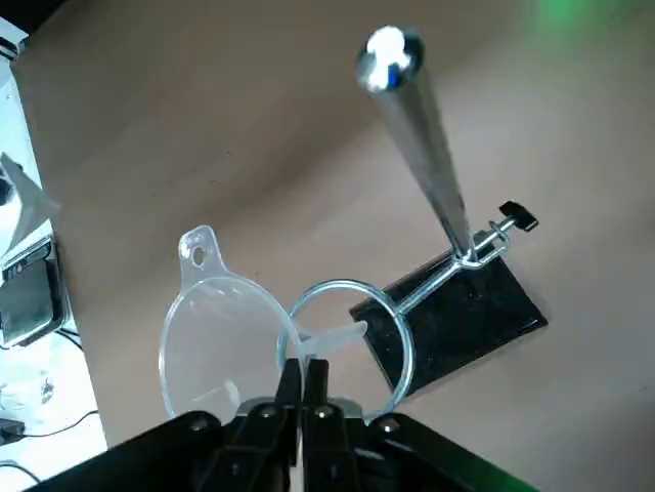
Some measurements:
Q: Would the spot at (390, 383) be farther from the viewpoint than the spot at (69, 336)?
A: no
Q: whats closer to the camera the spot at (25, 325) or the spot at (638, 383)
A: the spot at (638, 383)
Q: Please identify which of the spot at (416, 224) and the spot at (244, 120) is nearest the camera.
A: the spot at (416, 224)
